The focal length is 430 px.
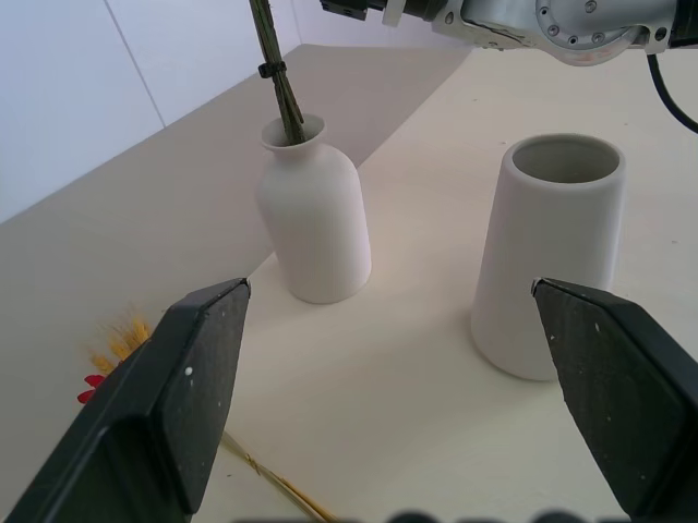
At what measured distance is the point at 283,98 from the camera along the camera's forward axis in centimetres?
27.3

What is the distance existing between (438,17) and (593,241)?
0.168 m

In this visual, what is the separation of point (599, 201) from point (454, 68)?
601mm

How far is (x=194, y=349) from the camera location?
68 mm

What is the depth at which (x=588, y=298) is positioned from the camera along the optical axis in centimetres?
7.9

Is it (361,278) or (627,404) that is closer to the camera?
(627,404)

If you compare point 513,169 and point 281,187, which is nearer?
point 513,169

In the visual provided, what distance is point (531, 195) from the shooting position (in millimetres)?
206

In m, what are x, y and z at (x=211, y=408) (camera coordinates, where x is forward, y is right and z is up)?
(0.075, -0.025, -0.026)

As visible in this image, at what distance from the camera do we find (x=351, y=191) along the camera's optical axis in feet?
1.050

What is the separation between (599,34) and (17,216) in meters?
0.726

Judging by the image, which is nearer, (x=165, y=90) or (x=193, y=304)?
(x=193, y=304)

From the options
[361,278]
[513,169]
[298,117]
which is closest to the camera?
[513,169]

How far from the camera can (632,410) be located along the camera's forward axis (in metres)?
0.067

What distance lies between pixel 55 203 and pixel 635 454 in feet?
2.434

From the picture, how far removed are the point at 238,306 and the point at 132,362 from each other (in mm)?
33

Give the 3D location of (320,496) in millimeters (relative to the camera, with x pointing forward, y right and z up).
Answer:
(251, -19, -138)

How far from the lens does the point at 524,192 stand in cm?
20.8

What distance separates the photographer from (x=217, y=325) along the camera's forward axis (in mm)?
80

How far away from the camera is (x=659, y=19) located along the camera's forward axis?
0.228 meters

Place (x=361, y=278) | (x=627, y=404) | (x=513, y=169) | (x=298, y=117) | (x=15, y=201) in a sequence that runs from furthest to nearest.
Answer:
(x=15, y=201) > (x=361, y=278) > (x=298, y=117) > (x=513, y=169) > (x=627, y=404)

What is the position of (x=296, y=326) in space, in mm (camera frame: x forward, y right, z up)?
(355, -46, -52)

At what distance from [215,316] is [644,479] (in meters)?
0.074
